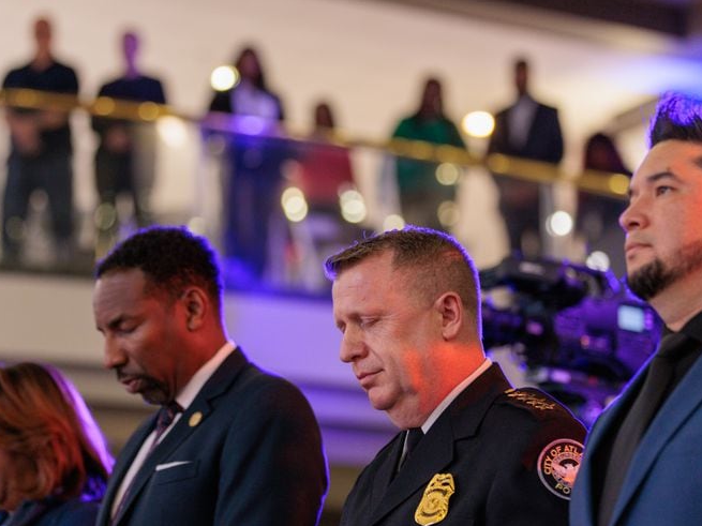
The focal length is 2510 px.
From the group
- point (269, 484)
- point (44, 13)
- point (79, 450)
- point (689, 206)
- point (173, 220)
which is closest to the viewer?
point (689, 206)

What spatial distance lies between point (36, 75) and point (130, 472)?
911cm

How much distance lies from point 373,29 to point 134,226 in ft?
34.7

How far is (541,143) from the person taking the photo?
628 inches

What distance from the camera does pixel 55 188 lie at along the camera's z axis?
44.7 ft

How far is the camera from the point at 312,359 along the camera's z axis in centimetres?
1523

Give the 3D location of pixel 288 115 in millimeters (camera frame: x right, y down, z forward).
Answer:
(-601, -1430, 24231)

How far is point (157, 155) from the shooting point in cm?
1409

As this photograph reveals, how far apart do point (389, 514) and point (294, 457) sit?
840 millimetres

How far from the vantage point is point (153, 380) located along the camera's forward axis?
5.62m

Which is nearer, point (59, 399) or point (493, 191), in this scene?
point (59, 399)

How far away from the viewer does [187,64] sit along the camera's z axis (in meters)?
23.4

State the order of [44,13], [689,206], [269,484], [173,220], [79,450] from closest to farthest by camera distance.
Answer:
[689,206]
[269,484]
[79,450]
[173,220]
[44,13]

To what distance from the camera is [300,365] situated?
49.8 feet

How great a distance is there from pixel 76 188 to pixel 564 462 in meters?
9.68

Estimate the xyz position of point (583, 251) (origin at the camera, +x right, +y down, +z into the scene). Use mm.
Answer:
(1243, -63, 13406)

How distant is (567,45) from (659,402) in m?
20.2

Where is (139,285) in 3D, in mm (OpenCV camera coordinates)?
(-483, 52, 5735)

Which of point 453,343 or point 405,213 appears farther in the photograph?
point 405,213

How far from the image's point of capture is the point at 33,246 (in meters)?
14.1

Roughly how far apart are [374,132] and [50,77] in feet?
35.1

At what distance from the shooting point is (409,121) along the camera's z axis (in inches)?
629

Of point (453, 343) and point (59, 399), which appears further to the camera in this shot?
point (59, 399)
